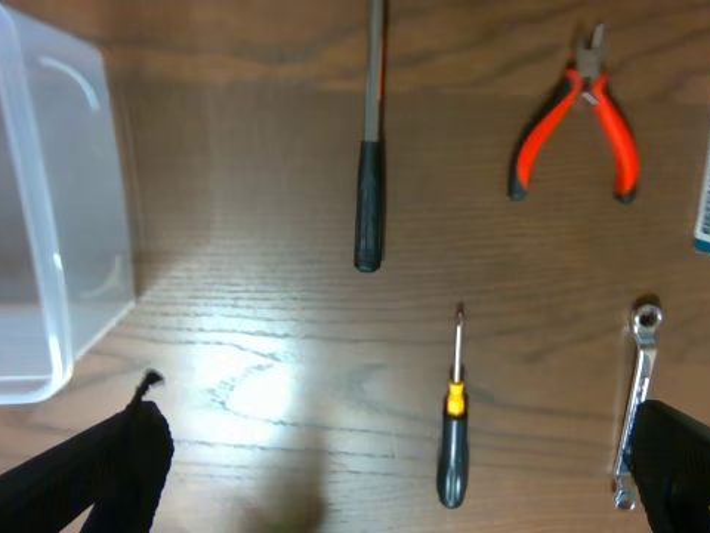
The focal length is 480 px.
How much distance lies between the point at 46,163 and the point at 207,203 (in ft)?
0.341

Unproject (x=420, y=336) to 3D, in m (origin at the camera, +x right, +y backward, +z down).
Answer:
(0.046, -0.330, 0.049)

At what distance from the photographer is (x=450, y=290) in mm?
320

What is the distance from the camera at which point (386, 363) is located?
336mm

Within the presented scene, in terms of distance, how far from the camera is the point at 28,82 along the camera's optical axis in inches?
8.22

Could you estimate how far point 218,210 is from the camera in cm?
31.3

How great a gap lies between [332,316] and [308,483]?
0.136m

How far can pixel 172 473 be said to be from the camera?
36.6cm

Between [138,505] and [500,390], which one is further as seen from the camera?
[500,390]

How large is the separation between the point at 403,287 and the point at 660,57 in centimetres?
21.4

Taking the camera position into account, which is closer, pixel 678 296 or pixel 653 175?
pixel 653 175

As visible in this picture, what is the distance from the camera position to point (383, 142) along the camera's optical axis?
0.972ft

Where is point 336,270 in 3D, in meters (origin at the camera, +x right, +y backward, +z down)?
(-0.011, -0.320, 0.002)

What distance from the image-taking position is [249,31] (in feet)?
0.929

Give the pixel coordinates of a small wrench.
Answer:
(636,391)

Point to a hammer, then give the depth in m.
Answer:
(367, 194), 0.296 m

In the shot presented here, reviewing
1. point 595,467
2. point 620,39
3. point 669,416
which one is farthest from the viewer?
point 595,467

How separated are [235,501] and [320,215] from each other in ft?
0.752

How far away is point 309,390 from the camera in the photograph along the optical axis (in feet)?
1.129

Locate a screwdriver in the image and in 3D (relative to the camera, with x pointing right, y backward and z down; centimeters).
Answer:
(454, 431), at (7.0, -33.2, 11.6)
